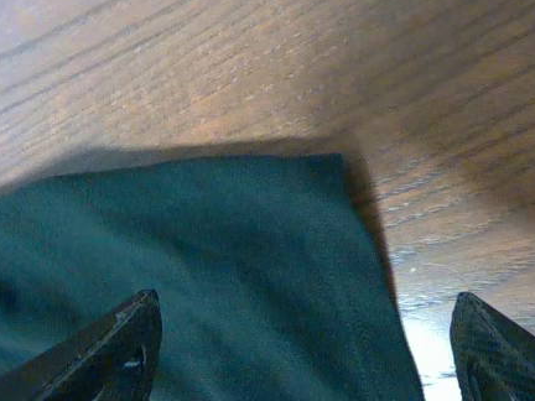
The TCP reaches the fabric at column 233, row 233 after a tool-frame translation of 0.031 m to the left, 0.023 m down and 0.075 m forward.
